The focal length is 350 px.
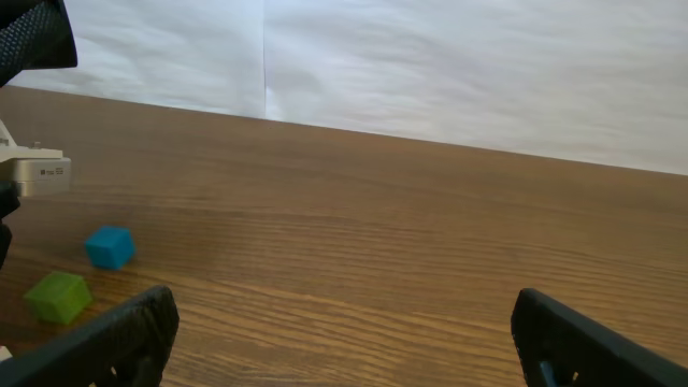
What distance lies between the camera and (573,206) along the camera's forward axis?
18.84 inches

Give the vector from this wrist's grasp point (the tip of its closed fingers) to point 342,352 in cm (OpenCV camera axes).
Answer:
(0.0, 8.8, 17.0)

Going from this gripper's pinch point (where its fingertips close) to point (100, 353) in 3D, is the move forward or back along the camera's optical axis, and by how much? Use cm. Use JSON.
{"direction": "back", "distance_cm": 2.9}

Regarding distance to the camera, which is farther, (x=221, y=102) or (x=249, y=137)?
(x=221, y=102)

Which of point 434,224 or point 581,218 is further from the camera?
point 581,218

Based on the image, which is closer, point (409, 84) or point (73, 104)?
point (409, 84)

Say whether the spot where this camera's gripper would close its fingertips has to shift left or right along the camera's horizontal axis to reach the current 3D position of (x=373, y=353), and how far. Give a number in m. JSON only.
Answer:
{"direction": "right", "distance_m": 0.024}

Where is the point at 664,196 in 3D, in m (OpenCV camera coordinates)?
(0.481, -0.002, 0.522)

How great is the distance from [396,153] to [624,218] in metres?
0.322

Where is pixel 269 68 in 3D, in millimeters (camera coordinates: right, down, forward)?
(-124, -219, 597)

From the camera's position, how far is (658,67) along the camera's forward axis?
1.658 feet

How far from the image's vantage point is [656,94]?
52.6 cm

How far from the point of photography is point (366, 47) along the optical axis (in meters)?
0.556

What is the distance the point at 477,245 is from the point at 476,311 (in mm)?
97

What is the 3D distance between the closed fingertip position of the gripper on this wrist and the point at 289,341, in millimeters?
197

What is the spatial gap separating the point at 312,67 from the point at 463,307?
44.5cm

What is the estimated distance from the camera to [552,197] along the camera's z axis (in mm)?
496

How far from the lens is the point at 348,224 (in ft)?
1.338

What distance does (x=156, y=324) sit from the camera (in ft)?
0.292

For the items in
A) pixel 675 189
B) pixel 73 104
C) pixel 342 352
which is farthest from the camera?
pixel 73 104

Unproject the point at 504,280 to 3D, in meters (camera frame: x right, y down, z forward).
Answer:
(0.162, 0.083, 0.350)

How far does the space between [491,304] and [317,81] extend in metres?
0.442

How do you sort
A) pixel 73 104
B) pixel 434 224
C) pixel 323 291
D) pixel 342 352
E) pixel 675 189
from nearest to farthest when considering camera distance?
pixel 342 352
pixel 323 291
pixel 434 224
pixel 675 189
pixel 73 104

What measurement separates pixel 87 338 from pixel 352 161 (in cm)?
47.7

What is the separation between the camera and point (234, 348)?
0.265 m

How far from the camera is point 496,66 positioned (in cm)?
54.0

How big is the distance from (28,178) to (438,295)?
12.63 inches
